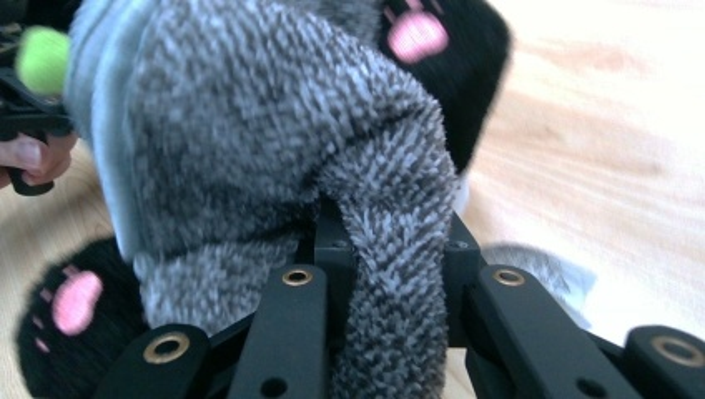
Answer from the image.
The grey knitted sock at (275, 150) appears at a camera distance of 82mm.
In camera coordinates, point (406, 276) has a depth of 75mm.
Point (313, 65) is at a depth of 75mm.
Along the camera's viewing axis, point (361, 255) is 78mm out.
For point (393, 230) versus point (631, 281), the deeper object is point (631, 281).
